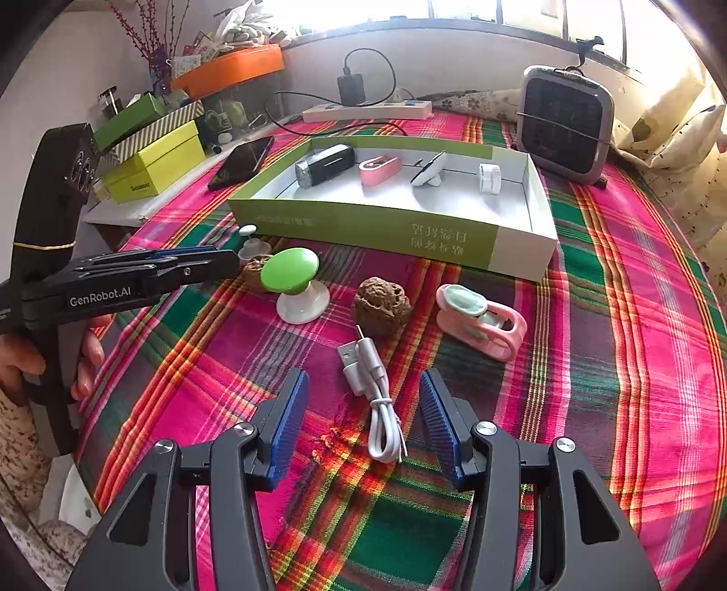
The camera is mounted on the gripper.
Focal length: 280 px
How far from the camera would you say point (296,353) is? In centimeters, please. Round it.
15
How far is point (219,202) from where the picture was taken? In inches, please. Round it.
11
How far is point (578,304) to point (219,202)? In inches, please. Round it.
14
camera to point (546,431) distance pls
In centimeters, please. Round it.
10
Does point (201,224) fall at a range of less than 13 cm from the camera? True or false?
False.
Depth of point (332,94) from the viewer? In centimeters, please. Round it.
53
